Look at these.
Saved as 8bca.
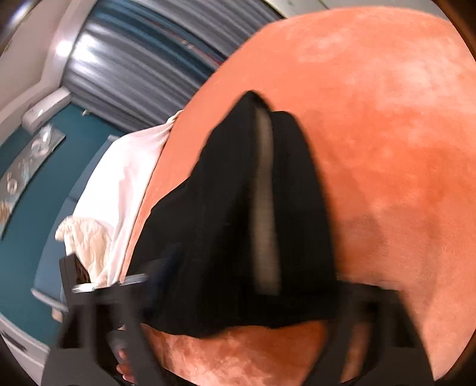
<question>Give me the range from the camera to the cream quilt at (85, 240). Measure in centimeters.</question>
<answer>61.9</answer>
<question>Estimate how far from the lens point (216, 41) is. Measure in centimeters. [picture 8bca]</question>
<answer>140.6</answer>
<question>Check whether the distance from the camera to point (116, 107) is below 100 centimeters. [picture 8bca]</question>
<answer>nope</answer>
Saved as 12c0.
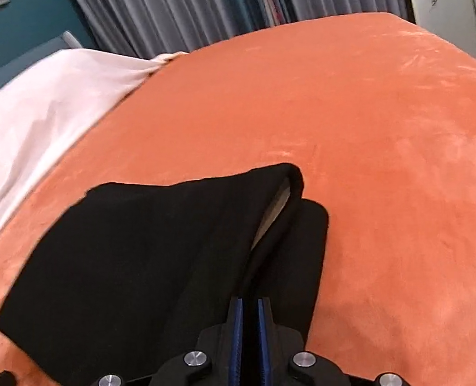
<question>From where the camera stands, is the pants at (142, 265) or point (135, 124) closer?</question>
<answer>pants at (142, 265)</answer>
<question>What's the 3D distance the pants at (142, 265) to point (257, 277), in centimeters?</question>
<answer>8.5</answer>
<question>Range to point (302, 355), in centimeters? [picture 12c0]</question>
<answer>7.3</answer>
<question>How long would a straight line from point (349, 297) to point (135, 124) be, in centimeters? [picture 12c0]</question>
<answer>52.8</answer>
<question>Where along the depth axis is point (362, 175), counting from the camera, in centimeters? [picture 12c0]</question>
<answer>21.4</answer>
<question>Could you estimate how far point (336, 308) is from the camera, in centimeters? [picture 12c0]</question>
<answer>13.8</answer>
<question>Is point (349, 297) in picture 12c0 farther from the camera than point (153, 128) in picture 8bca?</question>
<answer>nope</answer>
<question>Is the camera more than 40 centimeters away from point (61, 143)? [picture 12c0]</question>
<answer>yep</answer>
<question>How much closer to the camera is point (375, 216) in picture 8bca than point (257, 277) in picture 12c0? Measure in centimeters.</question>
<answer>6.9</answer>
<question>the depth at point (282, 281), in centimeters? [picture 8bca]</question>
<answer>9.6</answer>
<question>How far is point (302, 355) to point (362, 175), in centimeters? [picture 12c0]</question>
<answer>17.4</answer>
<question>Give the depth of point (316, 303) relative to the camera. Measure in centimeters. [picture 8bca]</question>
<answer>8.2</answer>
